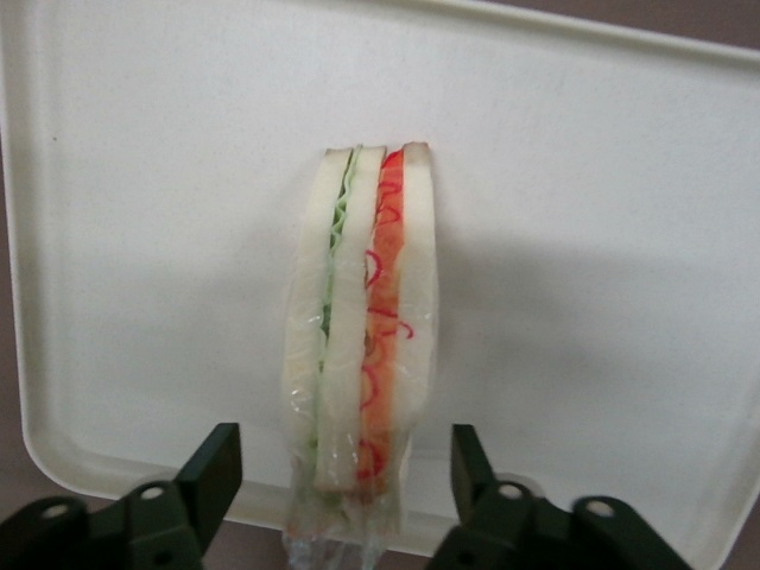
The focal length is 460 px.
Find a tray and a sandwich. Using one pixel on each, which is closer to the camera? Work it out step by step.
Tray: pixel (594, 238), depth ≈ 20.6 cm
Sandwich: pixel (362, 322), depth ≈ 15.0 cm
Depths: 15.0 < 20.6
Closer to the camera: sandwich
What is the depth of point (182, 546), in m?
0.085
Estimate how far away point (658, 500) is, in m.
0.243
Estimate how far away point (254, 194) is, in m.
0.211
